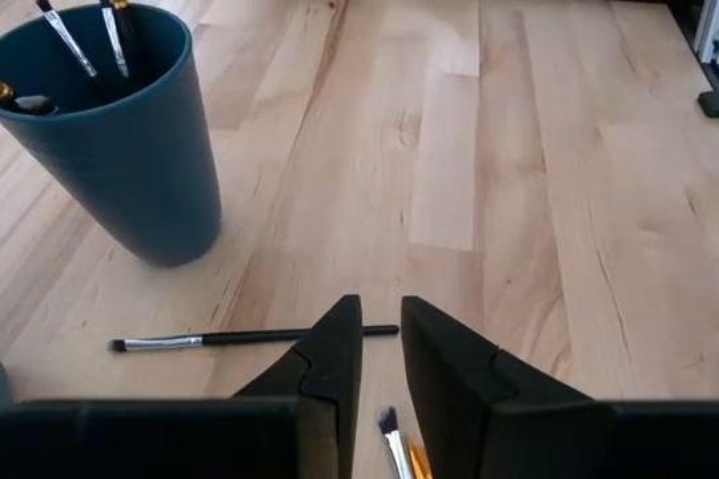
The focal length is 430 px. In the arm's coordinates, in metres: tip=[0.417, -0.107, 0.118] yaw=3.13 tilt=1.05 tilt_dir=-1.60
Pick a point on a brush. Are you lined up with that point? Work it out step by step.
Brush: pixel (388, 421)
Going straight down, the gripper lands at: (358, 449)
Gap right in the picture ≈ 0.015 m
Gap up in the picture ≈ 0.012 m
Picture right, in the arm's axes = (cos(yaw), sin(yaw)) = (cos(3.13), sin(3.13)) = (-1.000, 0.012)
Picture up, in the arm's axes = (-sin(yaw), cos(yaw)) = (-0.012, -1.000)
Move = gap right · picture right + gap up · picture up = 0.015 · (-1.000, 0.012) + 0.012 · (-0.012, -1.000) = (-0.015, -0.012) m
Goal = tip + move = (0.417, -0.107) + (-0.015, -0.012) = (0.402, -0.119) m
Length of the move = √((-0.015)² + (-0.012)²) = 0.019 m
Lined up (within 0.02 m)? 0.019 < 0.02, so yes
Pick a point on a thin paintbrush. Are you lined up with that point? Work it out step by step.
Thin paintbrush: pixel (388, 330)
Going straight down, the gripper lands at: (358, 449)
Gap right in the picture ≈ 0.017 m
Gap up in the picture ≈ 0.059 m
Picture right, in the arm's axes = (cos(yaw), sin(yaw)) = (cos(3.13), sin(3.13)) = (-1.000, 0.012)
Picture up, in the arm's axes = (-sin(yaw), cos(yaw)) = (-0.012, -1.000)
Move = gap right · picture right + gap up · picture up = 0.017 · (-1.000, 0.012) + 0.059 · (-0.012, -1.000) = (-0.018, -0.059) m
Goal = tip + move = (0.417, -0.107) + (-0.018, -0.059) = (0.399, -0.166) m
Length of the move = √((-0.018)² + (-0.059)²) = 0.062 m
Lined up (within 0.02 m)? 0.062 ≥ 0.02, so no
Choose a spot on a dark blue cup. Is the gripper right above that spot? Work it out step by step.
Dark blue cup: pixel (124, 152)
Going straight down, the gripper lands at: (358, 449)
Gap right in the picture ≈ -0.101 m
Gap up in the picture ≈ 0.089 m
Picture right, in the arm's axes = (cos(yaw), sin(yaw)) = (cos(3.13), sin(3.13)) = (-1.000, 0.012)
Picture up, in the arm's axes = (-sin(yaw), cos(yaw)) = (-0.012, -1.000)
Move = gap right · picture right + gap up · picture up = -0.101 · (-1.000, 0.012) + 0.089 · (-0.012, -1.000) = (0.100, -0.090) m
Goal = tip + move = (0.417, -0.107) + (0.100, -0.090) = (0.517, -0.197) m
Length of the move = √(0.100² + (-0.090)²) = 0.135 m
Lined up (within 0.02 m)? 0.135 ≥ 0.02, so no
